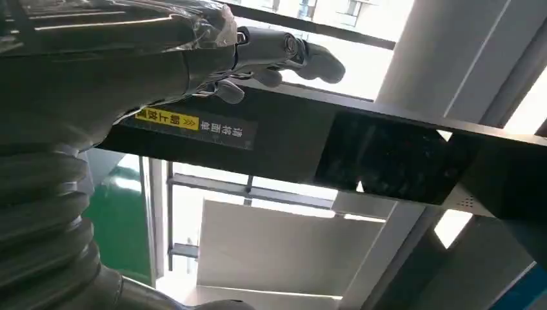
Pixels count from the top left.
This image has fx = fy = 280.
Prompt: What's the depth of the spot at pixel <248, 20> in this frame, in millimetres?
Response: 2422 millimetres

